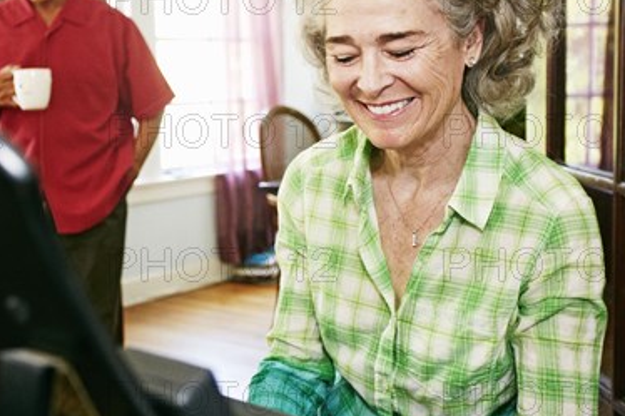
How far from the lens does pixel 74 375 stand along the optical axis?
31 centimetres

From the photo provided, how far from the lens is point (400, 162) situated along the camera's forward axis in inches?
48.4

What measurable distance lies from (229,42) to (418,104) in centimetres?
387

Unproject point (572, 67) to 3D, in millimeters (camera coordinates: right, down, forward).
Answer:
(615, -333, 2160)

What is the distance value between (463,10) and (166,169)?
3807mm

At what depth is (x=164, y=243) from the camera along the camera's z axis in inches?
186

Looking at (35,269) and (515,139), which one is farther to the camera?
(515,139)

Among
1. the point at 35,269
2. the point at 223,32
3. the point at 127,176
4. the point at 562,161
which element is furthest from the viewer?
the point at 223,32

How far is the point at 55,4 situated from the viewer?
7.99 feet

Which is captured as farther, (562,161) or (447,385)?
(562,161)

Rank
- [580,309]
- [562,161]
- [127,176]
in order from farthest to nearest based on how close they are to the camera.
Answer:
[127,176] > [562,161] > [580,309]

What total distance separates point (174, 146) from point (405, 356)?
385cm

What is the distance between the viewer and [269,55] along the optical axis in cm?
511

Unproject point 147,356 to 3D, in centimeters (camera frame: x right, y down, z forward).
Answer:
(-7, 7, 41)

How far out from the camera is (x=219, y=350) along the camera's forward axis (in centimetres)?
379

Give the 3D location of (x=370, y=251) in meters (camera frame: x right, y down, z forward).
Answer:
(0.07, 0.06, 1.16)

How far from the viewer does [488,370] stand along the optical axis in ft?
3.50

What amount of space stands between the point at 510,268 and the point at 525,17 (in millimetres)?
392

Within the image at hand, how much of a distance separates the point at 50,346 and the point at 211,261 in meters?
4.73

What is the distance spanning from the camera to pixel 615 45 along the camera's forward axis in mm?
1616

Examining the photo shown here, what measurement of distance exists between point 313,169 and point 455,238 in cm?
25

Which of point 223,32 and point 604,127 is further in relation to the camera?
point 223,32

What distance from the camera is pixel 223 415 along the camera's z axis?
1.19ft
